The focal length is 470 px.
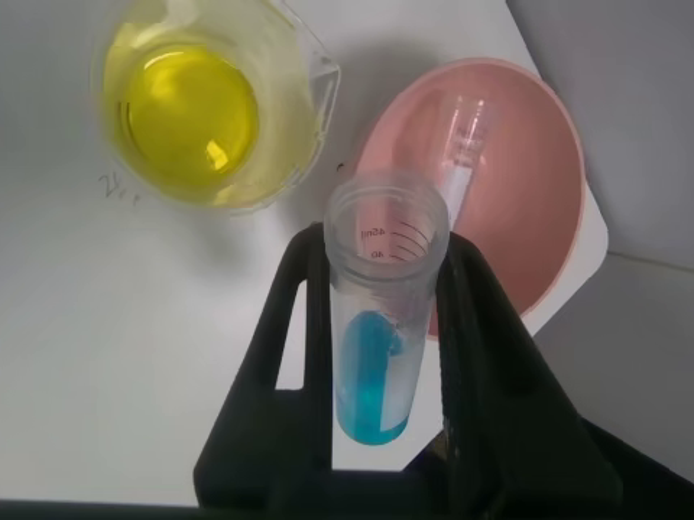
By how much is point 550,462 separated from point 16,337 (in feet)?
0.880

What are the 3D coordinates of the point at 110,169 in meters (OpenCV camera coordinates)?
(-0.124, -0.047, 0.244)

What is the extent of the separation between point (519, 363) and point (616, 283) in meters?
0.424

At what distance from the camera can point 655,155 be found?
1.019 ft

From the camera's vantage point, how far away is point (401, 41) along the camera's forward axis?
0.955 ft

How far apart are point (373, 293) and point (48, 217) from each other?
20.4 cm

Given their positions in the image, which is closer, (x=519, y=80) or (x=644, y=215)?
(x=519, y=80)

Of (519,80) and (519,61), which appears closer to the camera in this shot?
(519,80)

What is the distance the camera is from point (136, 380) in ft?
0.889

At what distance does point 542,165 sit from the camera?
285 millimetres

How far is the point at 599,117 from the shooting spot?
12.78 inches

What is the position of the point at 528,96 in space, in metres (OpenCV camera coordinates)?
(0.099, -0.089, 0.257)

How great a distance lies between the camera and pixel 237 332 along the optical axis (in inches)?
11.38

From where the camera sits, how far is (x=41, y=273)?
9.48 inches

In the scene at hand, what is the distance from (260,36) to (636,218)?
30.8 centimetres

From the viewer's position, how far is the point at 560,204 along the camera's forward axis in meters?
0.284

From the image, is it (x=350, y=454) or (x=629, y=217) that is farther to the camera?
(x=629, y=217)
